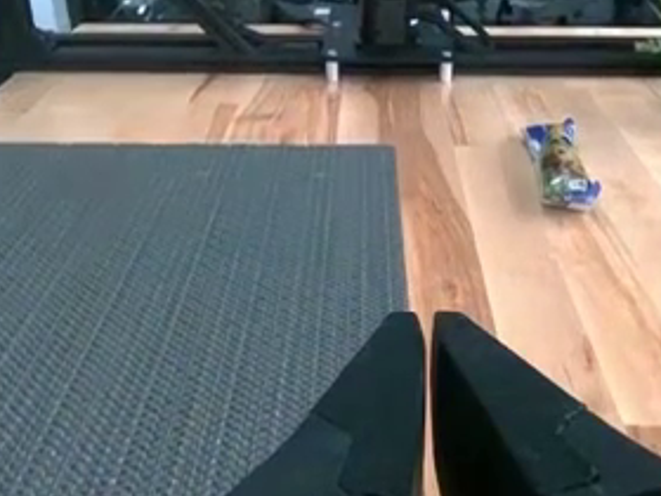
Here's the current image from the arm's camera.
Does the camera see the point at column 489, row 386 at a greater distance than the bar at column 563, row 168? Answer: nope
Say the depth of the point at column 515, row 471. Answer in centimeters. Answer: 6.5 cm from the camera.
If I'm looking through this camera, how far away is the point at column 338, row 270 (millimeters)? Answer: It's about 418 mm away.
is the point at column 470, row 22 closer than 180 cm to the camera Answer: yep
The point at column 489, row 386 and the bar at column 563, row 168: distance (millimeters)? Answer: I get 432 mm.
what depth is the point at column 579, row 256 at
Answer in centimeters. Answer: About 43.0 cm from the camera.
